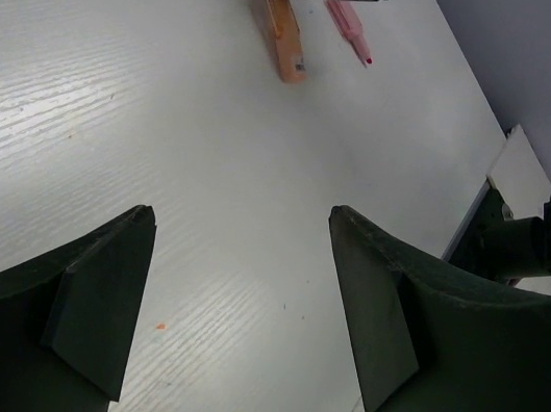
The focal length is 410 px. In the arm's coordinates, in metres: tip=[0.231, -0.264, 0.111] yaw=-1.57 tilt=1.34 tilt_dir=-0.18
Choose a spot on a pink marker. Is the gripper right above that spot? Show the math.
Pink marker: pixel (350, 26)
Going straight down, the gripper lands at: (137, 254)
Gap right in the image ≈ 0.188 m
Gap up in the image ≈ 0.244 m
Image right, in the arm's axes = (cos(yaw), sin(yaw)) = (cos(-1.57), sin(-1.57)) = (0.001, -1.000)
Image up, in the arm's axes = (-sin(yaw), cos(yaw)) = (1.000, 0.001)
Move = gap right × image right + gap up × image up = 0.188 × (0.001, -1.000) + 0.244 × (1.000, 0.001) = (0.244, -0.188) m
Goal = tip + move = (0.231, -0.264) + (0.244, -0.188) = (0.475, -0.452) m
Length of the move = √(0.244² + (-0.188)²) = 0.308 m
Lined up (within 0.02 m)? 0.308 ≥ 0.02, so no
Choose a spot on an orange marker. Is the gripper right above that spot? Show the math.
Orange marker: pixel (280, 11)
Going straight down, the gripper lands at: (137, 254)
Gap right in the image ≈ 0.089 m
Gap up in the image ≈ 0.201 m
Image right, in the arm's axes = (cos(yaw), sin(yaw)) = (cos(-1.57), sin(-1.57)) = (0.001, -1.000)
Image up, in the arm's axes = (-sin(yaw), cos(yaw)) = (1.000, 0.001)
Move = gap right × image right + gap up × image up = 0.089 × (0.001, -1.000) + 0.201 × (1.000, 0.001) = (0.201, -0.089) m
Goal = tip + move = (0.231, -0.264) + (0.201, -0.089) = (0.432, -0.353) m
Length of the move = √(0.201² + (-0.089)²) = 0.220 m
Lined up (within 0.02 m)? 0.220 ≥ 0.02, so no
